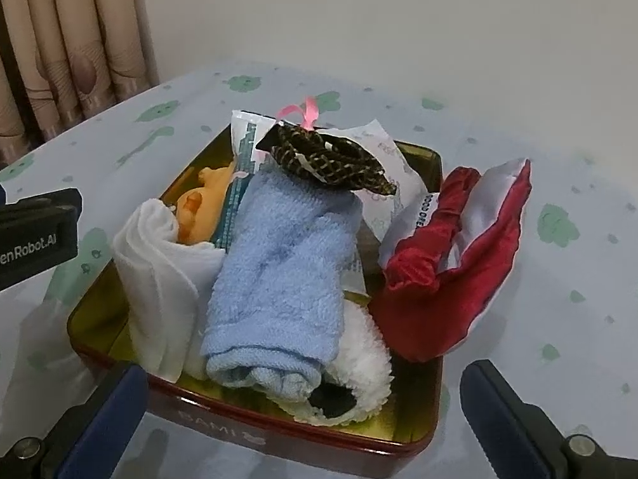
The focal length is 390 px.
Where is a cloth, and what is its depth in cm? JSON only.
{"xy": [273, 330], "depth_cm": 14.3}
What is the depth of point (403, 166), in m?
0.265
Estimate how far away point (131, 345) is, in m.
0.201
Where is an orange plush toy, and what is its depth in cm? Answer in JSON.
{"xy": [199, 209], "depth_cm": 22.4}
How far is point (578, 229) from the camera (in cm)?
29.0
